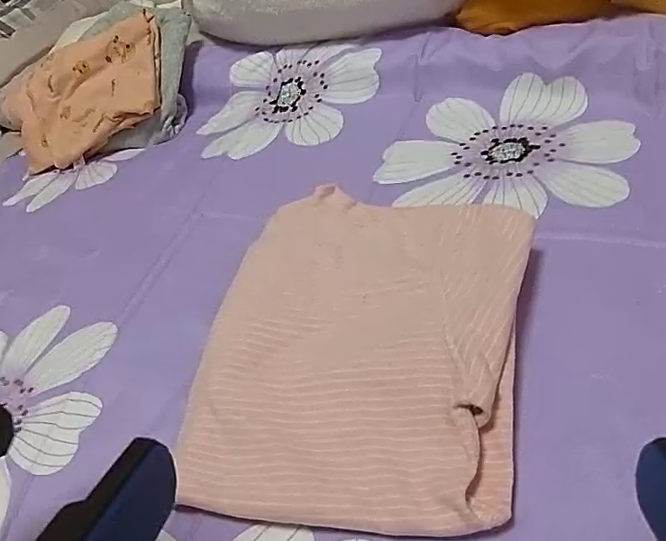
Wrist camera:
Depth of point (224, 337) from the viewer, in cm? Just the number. 35.5
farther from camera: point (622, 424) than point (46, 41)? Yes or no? No.
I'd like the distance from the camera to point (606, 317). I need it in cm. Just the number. 32.0
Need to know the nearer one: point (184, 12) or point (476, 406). point (476, 406)
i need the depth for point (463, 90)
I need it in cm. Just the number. 58.1
